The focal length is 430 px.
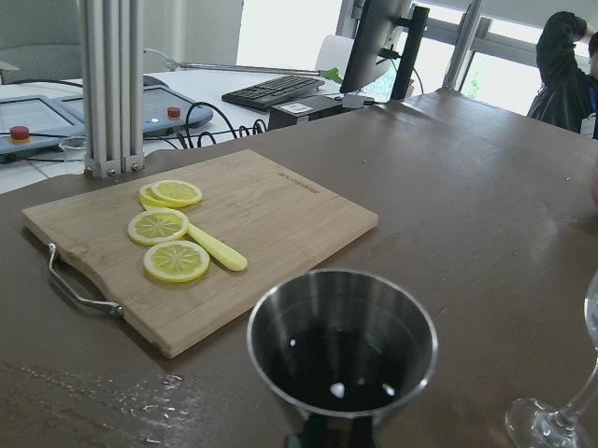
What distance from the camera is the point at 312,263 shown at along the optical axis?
1.507ft

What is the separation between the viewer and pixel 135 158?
0.56 meters

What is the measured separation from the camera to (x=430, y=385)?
35.9 centimetres

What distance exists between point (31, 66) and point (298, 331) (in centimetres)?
208.4

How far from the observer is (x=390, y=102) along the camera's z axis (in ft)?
3.80

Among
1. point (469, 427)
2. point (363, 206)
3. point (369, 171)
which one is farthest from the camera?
point (369, 171)

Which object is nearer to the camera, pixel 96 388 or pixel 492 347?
pixel 96 388

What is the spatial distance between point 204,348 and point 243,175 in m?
0.29

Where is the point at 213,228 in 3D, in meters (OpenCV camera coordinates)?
(-0.092, 0.002, 0.466)

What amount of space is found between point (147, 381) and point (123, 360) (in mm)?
27

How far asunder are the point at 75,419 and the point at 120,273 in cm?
13.1

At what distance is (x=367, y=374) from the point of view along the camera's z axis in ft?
0.59

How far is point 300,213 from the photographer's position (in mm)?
529

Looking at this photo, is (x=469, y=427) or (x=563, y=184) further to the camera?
(x=563, y=184)

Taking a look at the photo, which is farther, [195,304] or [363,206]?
[363,206]

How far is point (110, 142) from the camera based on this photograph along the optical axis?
524 mm

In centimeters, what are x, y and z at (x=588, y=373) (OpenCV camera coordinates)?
(27.1, 13.8, 40.5)

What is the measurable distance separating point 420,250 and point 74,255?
1.253ft

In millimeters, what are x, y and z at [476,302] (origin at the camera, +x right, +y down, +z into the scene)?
(191, 82, 468)

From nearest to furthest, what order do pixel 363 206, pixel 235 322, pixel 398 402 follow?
pixel 398 402 → pixel 235 322 → pixel 363 206

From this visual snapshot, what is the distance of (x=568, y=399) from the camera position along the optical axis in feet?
1.23

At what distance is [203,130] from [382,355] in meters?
0.93

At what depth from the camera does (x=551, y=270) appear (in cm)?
55.7
